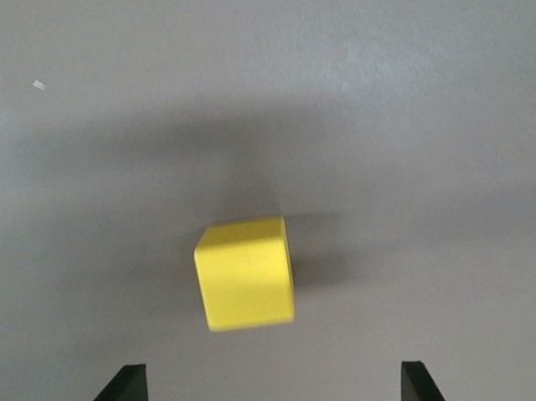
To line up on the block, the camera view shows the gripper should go up.
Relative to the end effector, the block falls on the left.
